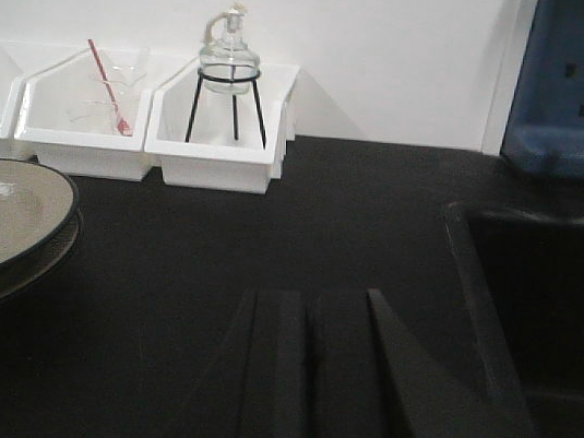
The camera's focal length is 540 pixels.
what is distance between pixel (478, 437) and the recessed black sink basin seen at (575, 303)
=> Estimated: 0.696 m.
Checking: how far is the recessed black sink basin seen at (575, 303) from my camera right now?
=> 0.675 m.
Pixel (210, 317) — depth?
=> That's 0.473 m.
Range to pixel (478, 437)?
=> Looks like 0.068 m.
